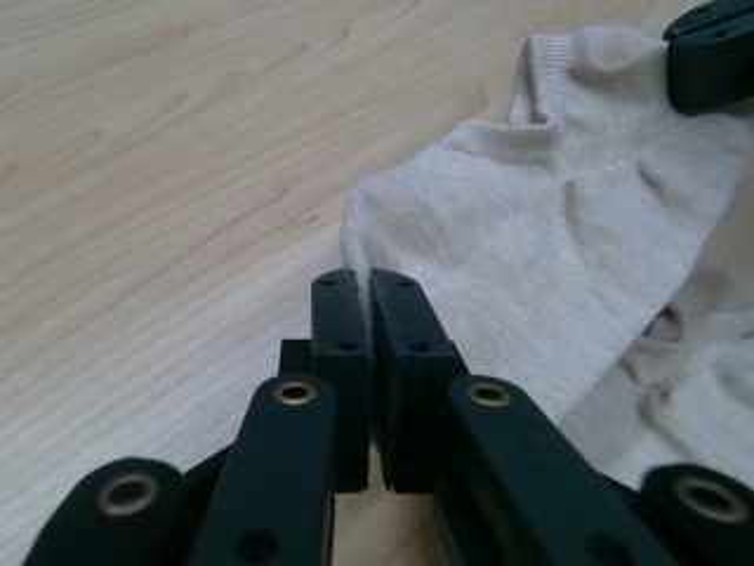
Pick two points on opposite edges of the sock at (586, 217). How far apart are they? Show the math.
True size: about 8.1 cm
Opposite edges: (465, 123), (675, 287)
Apparent size = sqrt((675 - 465)^2 + (287 - 123)^2) = 266 px
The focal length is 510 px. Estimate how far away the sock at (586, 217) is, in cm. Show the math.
Distance from the camera = focal length * true size / apparent size = 510 * 8.1 / 266 = 15.5 cm
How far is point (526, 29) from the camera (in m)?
0.323
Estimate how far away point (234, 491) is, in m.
0.054
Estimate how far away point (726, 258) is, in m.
0.213
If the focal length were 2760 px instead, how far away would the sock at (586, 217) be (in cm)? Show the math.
Distance from the camera = focal length * true size / apparent size = 2760 * 8.1 / 266 = 84.0 cm
